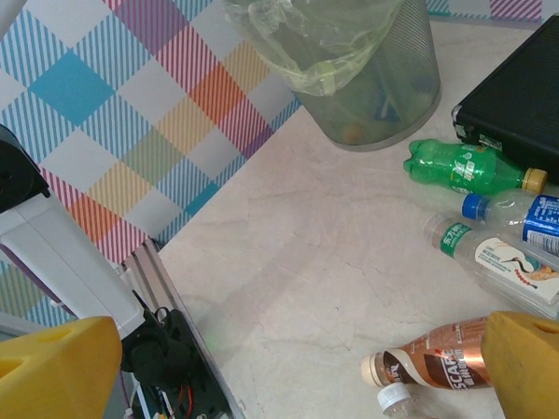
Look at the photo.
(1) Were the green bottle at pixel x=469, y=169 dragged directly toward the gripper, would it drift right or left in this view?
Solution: Left.
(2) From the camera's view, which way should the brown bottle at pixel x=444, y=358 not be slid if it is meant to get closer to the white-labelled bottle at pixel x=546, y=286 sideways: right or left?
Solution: Left.
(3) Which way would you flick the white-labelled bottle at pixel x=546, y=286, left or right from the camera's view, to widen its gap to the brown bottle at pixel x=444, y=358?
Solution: Right.
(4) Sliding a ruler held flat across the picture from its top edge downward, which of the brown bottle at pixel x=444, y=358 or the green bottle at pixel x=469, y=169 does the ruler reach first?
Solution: The green bottle.
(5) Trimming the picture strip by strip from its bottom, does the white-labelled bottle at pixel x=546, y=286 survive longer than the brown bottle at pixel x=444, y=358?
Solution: Yes.
